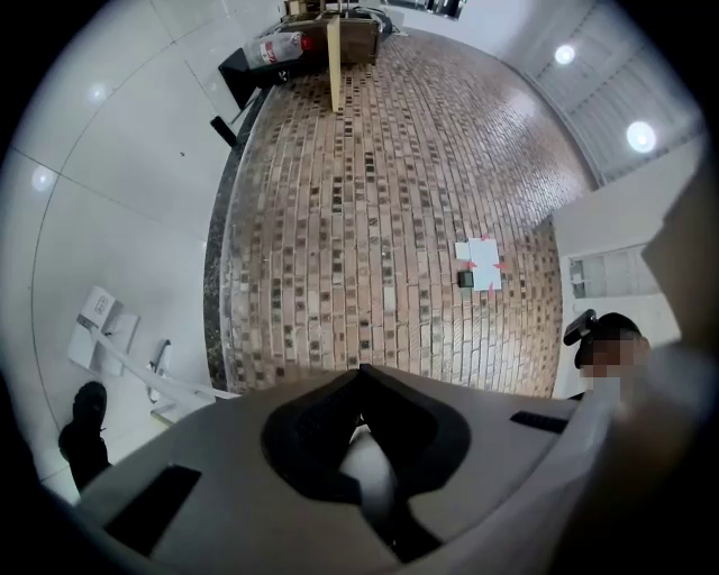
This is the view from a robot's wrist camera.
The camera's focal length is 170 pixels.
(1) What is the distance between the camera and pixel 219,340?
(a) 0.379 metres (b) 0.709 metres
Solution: (b) 0.709 metres
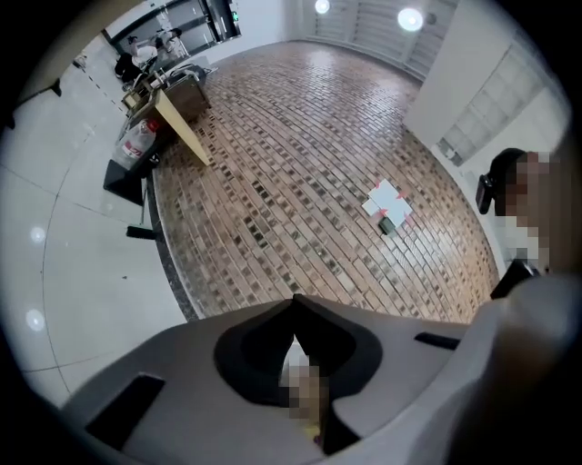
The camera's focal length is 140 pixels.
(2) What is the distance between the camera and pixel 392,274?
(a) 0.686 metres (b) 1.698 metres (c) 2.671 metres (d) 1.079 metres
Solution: (a) 0.686 metres
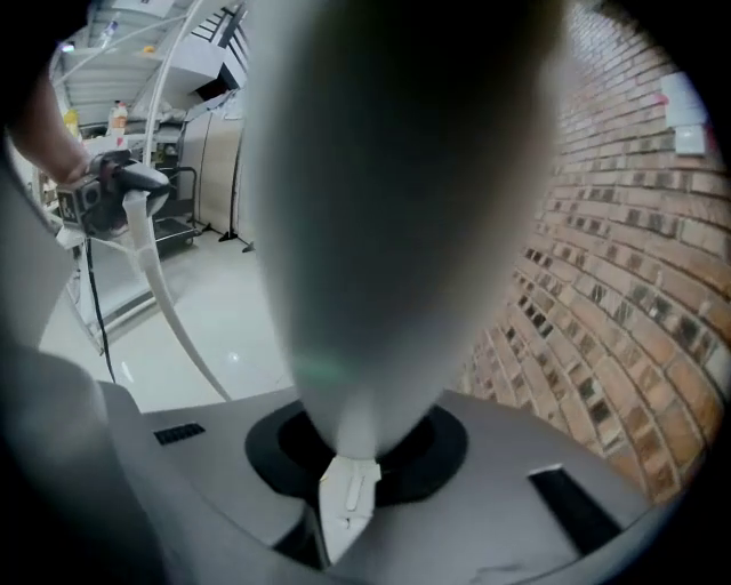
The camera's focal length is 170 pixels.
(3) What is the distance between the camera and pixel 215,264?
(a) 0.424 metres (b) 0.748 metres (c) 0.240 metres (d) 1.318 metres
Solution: (d) 1.318 metres
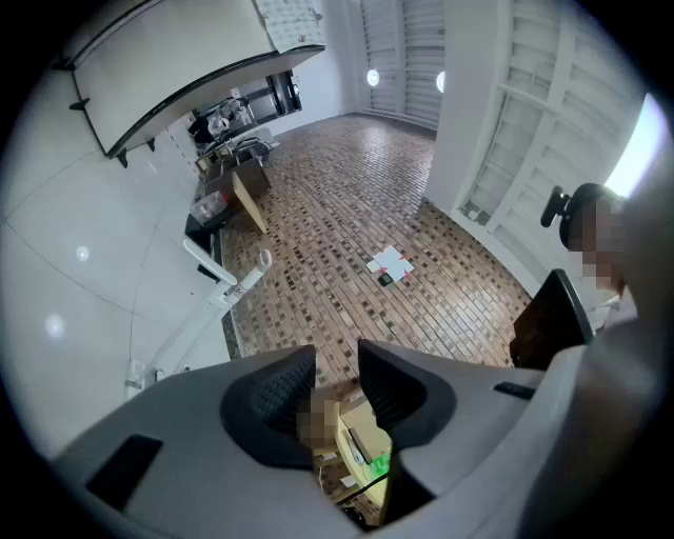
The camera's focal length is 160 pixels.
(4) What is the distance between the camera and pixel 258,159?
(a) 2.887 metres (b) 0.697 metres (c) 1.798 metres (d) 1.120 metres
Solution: (c) 1.798 metres
